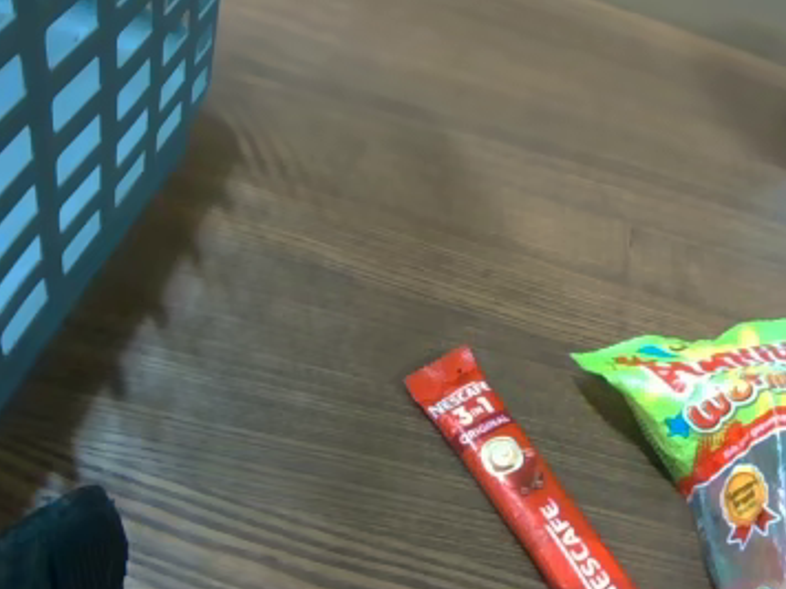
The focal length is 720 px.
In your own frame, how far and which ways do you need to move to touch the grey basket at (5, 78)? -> About 122 mm to the left, 37 mm up and 110 mm forward.
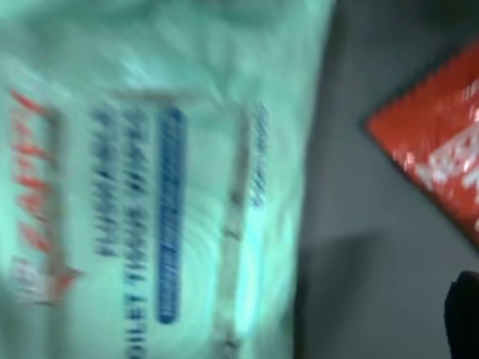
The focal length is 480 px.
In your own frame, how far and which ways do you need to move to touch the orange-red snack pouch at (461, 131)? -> About 62 mm to the right, 23 mm up and 31 mm forward.
